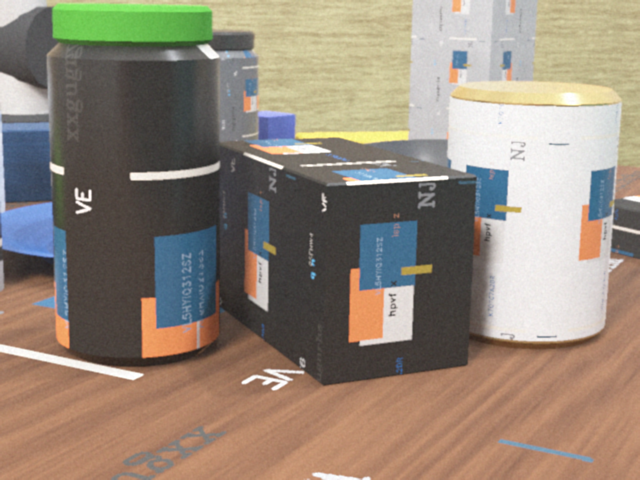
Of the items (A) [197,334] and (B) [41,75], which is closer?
(A) [197,334]

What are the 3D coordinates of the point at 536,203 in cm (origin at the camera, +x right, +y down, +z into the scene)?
(9.0, -1.5, 46.4)

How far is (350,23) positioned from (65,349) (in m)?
2.915

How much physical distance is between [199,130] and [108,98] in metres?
0.038

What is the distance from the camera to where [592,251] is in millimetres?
477

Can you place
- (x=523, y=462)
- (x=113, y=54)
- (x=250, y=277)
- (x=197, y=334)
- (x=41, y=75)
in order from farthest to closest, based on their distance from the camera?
(x=41, y=75), (x=250, y=277), (x=197, y=334), (x=113, y=54), (x=523, y=462)

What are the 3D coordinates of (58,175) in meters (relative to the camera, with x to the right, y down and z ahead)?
(-0.103, -0.025, 0.441)

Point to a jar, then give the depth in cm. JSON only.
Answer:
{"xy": [135, 181], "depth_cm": 42.8}

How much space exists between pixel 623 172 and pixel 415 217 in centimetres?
59.6

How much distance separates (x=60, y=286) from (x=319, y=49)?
2.883 metres

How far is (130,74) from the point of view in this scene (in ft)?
1.375

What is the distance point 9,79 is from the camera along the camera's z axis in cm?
102.4

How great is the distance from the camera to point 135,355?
1.453 ft

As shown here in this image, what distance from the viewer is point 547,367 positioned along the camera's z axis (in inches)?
18.06

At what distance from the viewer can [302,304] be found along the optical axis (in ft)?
1.455

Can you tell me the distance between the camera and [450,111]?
19.37 inches

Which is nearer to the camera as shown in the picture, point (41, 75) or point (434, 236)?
point (434, 236)

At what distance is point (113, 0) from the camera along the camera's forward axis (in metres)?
3.005
